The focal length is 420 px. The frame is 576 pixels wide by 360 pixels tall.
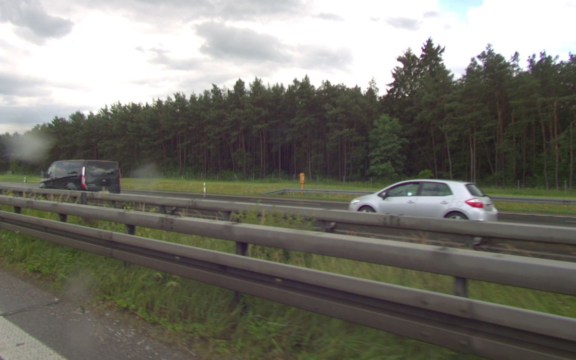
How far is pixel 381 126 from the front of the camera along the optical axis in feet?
171

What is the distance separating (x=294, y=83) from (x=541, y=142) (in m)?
30.8

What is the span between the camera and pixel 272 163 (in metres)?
73.1

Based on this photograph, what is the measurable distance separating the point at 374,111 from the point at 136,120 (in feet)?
144

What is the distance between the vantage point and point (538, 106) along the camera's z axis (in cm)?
3934

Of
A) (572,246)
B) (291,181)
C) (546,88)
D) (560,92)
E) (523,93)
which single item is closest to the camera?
(572,246)

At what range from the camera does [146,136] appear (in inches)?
2981

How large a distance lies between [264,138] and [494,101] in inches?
1174

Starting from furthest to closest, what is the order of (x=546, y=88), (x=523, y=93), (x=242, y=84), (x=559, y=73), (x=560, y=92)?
(x=242, y=84), (x=559, y=73), (x=560, y=92), (x=546, y=88), (x=523, y=93)

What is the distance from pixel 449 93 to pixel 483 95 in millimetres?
7341

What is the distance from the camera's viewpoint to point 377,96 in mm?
63192

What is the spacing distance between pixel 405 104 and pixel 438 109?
37.7 feet

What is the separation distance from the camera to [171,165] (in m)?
77.5

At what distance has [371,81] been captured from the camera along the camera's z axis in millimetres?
62689

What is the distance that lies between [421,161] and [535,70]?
674 inches

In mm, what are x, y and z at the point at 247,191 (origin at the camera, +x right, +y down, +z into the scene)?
(-4492, 1230, 46983)

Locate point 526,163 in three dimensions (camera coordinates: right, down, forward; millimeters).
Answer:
(25403, -1739, 47087)

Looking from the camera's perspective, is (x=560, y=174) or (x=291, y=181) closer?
(x=560, y=174)

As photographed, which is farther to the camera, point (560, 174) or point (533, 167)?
point (533, 167)

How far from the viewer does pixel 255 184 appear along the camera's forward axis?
58183 mm

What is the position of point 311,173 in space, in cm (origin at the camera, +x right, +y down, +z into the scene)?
(303, -92, 5726)

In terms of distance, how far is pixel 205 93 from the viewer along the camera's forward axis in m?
69.3

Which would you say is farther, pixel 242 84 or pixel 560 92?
pixel 242 84
